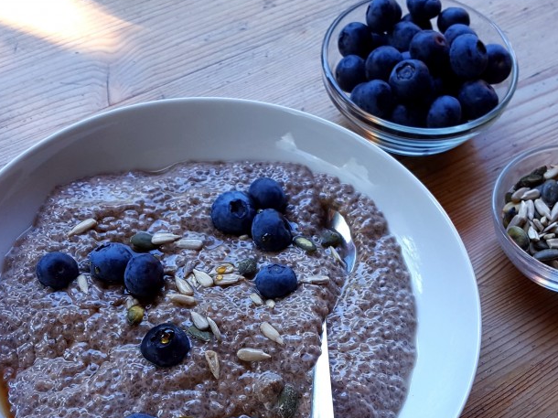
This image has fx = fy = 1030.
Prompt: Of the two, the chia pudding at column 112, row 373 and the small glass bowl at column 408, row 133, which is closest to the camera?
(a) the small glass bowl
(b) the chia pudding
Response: b

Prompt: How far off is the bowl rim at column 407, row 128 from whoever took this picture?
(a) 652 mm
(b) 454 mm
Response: b

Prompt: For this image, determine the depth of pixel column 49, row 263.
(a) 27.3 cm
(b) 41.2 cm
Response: b

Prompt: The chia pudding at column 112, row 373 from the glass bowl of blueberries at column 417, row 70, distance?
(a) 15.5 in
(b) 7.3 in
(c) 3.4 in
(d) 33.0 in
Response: b

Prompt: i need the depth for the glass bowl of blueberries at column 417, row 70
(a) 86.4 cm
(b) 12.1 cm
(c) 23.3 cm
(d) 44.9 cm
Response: d

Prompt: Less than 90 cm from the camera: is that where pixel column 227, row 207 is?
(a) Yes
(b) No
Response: a

